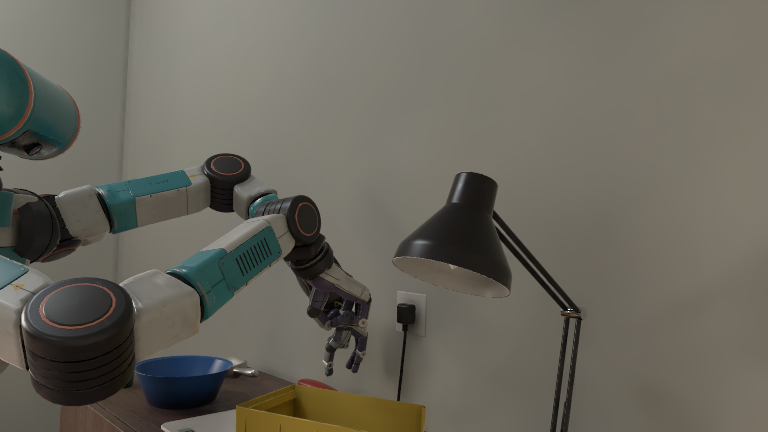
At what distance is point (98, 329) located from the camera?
0.55 meters

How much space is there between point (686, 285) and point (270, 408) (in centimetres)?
63.0

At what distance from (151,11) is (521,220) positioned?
74.40 inches

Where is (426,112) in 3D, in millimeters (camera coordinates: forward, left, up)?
(1188, -85, 207)

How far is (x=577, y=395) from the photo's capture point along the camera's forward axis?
36.25 inches

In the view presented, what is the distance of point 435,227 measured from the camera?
25.16 inches

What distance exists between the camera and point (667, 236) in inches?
32.78

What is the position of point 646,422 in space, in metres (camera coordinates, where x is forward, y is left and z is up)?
(0.842, -0.372, -0.292)

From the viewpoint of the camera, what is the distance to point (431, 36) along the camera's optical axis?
1188 millimetres

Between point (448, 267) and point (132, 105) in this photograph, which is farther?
point (132, 105)

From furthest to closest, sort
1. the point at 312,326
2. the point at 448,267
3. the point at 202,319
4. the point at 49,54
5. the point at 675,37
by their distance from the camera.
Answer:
1. the point at 49,54
2. the point at 312,326
3. the point at 675,37
4. the point at 448,267
5. the point at 202,319

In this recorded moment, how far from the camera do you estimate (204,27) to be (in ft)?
6.39

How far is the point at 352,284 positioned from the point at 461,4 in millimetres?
596

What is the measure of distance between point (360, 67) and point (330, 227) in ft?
1.23

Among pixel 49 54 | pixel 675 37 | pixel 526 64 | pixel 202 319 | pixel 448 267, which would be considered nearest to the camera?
pixel 202 319

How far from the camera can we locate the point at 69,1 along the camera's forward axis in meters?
2.31

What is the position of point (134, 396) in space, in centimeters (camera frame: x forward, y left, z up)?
(131.1, 55.0, -39.8)

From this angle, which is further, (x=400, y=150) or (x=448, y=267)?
(x=400, y=150)

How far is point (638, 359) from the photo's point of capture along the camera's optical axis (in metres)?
0.85

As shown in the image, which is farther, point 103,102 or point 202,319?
point 103,102

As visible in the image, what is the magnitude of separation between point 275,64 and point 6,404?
5.384 ft

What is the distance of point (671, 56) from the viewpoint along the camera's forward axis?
84.0cm

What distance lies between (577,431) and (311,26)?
3.630ft
